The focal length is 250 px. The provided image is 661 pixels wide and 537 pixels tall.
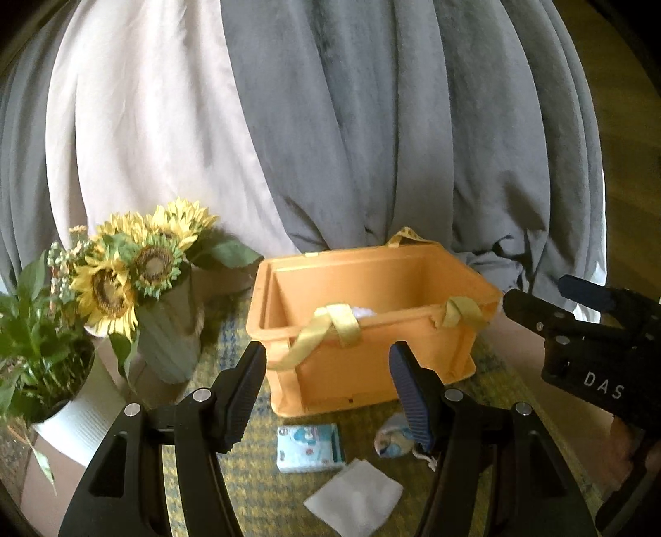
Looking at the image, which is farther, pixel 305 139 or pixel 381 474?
pixel 305 139

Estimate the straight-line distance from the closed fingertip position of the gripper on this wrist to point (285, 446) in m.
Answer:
0.175

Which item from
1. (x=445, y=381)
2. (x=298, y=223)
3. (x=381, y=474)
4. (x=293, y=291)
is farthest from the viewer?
(x=298, y=223)

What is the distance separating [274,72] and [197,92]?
0.439 feet

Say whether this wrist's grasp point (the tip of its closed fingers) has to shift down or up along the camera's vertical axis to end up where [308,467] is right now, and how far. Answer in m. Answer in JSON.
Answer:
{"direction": "down", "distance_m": 0.156}

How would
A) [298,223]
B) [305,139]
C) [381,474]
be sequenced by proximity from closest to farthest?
1. [381,474]
2. [305,139]
3. [298,223]

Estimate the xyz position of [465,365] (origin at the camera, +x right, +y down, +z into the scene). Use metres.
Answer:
(0.197, 0.121, 0.308)

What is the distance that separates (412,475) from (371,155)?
1.441 ft

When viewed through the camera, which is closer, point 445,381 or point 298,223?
point 445,381

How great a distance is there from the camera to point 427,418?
0.215ft

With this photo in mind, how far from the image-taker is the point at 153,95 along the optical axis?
0.266 metres

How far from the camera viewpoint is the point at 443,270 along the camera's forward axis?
36.4 cm

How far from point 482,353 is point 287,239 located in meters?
0.420

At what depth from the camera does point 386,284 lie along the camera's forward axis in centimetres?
41.8

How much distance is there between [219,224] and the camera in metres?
0.398

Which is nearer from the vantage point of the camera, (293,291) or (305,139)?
(305,139)

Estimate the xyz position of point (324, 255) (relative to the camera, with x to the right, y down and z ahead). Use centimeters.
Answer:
(-0.4, -3.8, 38.8)

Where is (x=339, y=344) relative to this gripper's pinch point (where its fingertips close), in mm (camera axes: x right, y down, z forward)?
(12, 27, 111)

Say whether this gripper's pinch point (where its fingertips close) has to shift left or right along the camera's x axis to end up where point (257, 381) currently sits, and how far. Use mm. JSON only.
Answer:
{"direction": "left", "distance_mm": 30}

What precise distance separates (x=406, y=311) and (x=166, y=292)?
0.281 m

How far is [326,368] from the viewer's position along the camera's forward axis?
0.265m

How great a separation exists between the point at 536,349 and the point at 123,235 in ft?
2.168

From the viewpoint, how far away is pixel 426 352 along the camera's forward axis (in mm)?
280

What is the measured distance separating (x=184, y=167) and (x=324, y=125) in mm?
234

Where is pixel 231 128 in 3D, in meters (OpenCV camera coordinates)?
(-0.173, -0.273, 0.373)

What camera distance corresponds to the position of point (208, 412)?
68mm

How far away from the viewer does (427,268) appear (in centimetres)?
40.8
